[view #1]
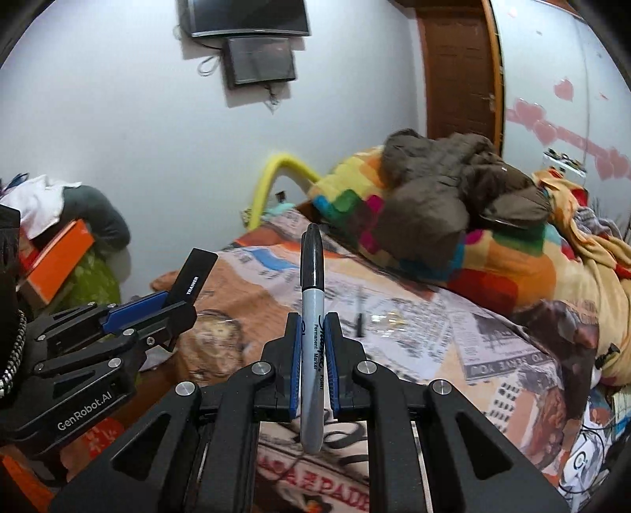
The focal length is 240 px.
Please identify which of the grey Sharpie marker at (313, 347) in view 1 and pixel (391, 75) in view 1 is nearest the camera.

the grey Sharpie marker at (313, 347) in view 1

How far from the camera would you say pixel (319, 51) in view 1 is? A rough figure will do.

114 cm

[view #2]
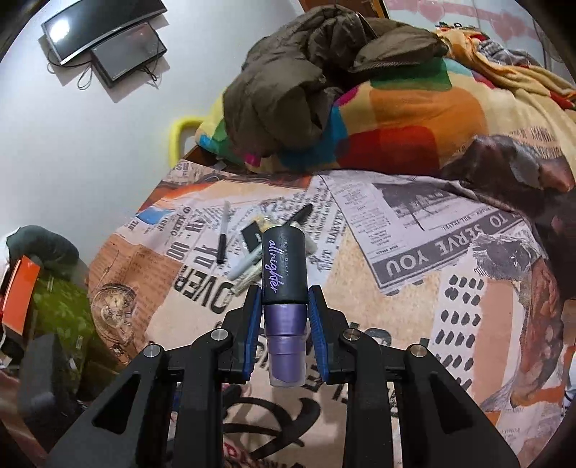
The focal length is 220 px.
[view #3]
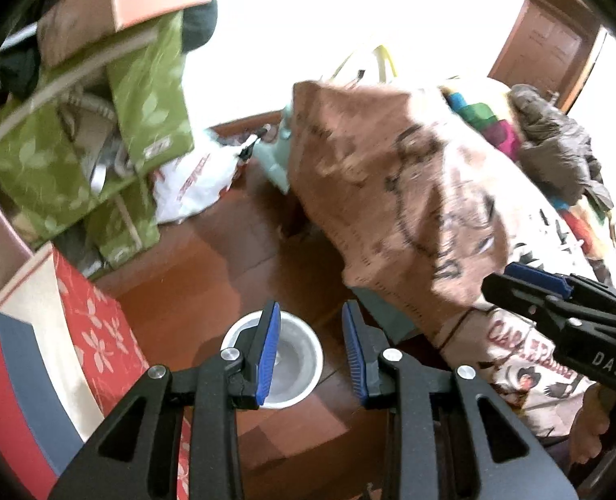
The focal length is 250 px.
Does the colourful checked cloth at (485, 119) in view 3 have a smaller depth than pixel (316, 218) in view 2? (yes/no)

no

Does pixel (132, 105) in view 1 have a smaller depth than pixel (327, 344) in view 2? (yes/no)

no

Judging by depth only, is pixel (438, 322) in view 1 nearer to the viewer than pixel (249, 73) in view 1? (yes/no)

yes

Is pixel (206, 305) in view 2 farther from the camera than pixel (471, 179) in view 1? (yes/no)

no

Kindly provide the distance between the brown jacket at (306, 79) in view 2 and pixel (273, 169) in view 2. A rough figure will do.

26 cm

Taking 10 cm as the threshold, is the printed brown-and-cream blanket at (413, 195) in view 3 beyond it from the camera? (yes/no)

yes

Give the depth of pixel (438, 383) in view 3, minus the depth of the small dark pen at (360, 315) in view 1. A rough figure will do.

-36 cm

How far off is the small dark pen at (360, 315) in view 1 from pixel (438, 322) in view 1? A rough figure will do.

15 cm

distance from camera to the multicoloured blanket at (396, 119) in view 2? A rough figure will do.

27 cm

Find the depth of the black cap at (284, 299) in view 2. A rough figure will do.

11 cm

